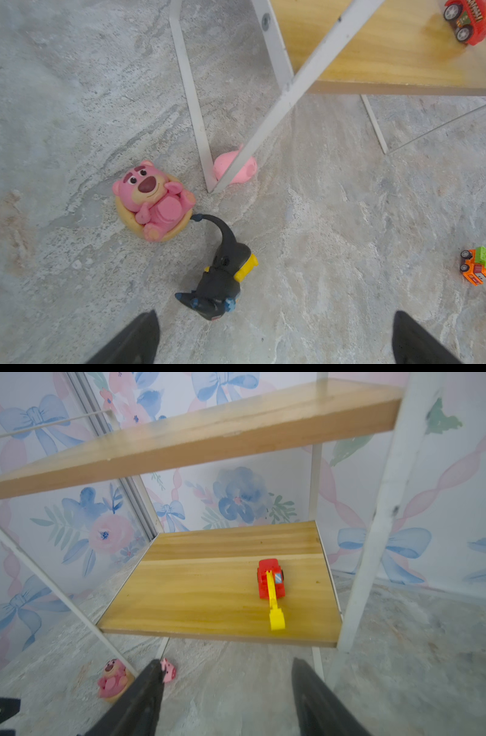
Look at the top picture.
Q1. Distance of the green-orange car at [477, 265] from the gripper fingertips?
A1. 42.0 centimeters.

